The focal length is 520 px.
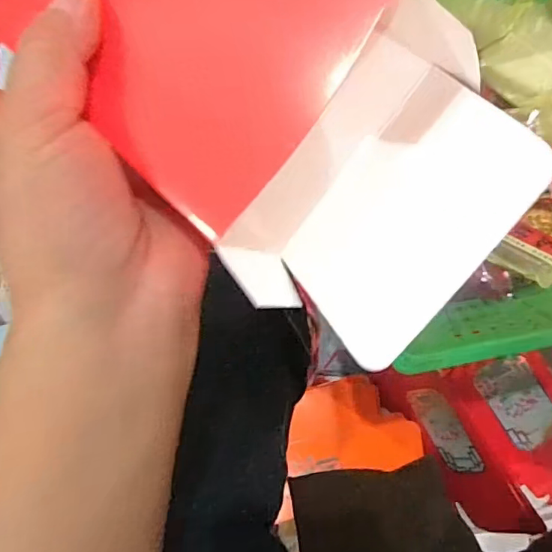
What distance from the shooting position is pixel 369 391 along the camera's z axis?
24.71 inches

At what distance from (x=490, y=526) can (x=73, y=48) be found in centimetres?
62.3

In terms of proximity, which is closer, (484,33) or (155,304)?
(155,304)

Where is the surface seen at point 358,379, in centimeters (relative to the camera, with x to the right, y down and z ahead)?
(10.5, 12.6, 63.0)

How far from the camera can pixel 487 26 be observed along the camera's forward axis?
0.482m

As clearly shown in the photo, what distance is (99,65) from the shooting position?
7.22 inches

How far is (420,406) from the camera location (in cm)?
58.6

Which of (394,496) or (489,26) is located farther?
(394,496)

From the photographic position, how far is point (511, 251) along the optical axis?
0.497 m

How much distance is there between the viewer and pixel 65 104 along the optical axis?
0.170 meters

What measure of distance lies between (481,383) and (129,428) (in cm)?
47.9

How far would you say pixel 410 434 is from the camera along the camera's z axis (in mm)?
619

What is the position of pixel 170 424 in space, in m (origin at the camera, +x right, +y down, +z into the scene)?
(-0.034, 0.052, 0.193)

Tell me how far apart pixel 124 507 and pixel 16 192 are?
0.104 m

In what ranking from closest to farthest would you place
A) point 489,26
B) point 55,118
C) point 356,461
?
point 55,118 → point 489,26 → point 356,461

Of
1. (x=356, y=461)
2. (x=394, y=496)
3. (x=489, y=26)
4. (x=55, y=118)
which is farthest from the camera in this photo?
(x=356, y=461)

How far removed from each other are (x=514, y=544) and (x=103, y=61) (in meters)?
0.679

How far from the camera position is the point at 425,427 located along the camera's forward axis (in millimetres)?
594

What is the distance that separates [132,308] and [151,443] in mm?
48

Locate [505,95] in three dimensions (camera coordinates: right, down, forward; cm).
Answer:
(23.6, -18.5, 49.9)

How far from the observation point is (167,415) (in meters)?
0.189

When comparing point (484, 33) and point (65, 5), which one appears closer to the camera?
point (65, 5)

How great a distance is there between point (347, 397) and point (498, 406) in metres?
0.176
